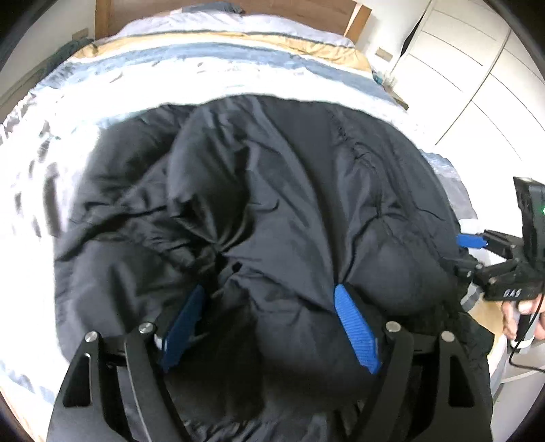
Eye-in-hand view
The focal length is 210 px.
Looking at this photo, is the wide bed near x=238, y=88 farther from the camera than the spot at pixel x=271, y=378? -> Yes.
the depth at the black puffer jacket near x=290, y=203? -> 0.134 m.
please estimate depth for the spot at pixel x=221, y=156 -> 0.133 m.
The spot at pixel x=172, y=75 or the spot at pixel x=99, y=154, which one's closer? -> The spot at pixel x=99, y=154.
Less than 0.3 m from the camera: is that where the spot at pixel x=385, y=116 is? -> No.
